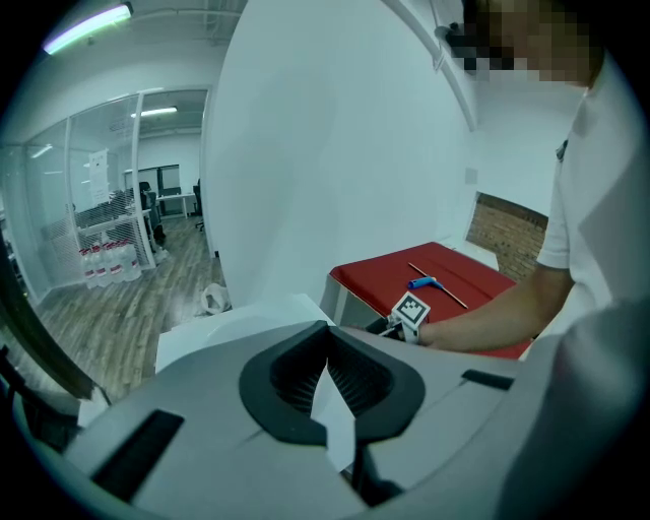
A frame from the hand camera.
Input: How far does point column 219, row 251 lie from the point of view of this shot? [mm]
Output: 357 millimeters
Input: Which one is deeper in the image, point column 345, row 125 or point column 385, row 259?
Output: Point column 385, row 259
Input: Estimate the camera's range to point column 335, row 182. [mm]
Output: 471 millimeters
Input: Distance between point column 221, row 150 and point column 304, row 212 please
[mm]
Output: 274 millimeters
